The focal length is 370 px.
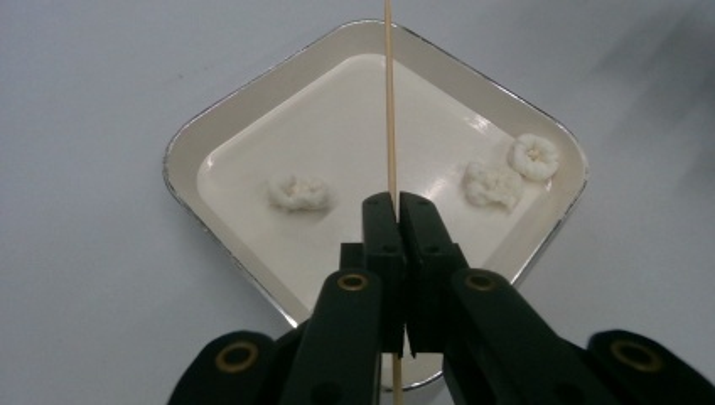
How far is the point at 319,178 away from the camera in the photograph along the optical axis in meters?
0.174

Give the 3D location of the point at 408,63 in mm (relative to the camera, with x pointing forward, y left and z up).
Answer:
(211, -29, 81)

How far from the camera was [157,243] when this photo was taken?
0.158 meters

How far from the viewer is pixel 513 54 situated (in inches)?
8.93

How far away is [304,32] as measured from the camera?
0.228 m

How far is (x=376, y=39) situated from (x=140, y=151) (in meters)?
0.141

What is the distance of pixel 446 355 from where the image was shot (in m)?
0.076

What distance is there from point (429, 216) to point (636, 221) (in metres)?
0.142

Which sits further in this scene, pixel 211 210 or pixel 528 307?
pixel 211 210

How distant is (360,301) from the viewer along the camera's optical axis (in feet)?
0.215

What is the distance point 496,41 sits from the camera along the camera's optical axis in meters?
0.233

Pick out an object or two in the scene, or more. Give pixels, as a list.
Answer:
- thin wooden skewer (388, 102)

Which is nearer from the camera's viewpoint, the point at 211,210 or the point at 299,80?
the point at 211,210

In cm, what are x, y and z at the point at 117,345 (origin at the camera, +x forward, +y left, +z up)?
(13.8, 9.2, -5.4)

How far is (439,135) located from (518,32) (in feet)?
0.362

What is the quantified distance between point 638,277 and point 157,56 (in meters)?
0.274

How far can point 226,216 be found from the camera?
0.535 feet

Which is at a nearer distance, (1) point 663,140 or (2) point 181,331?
(2) point 181,331
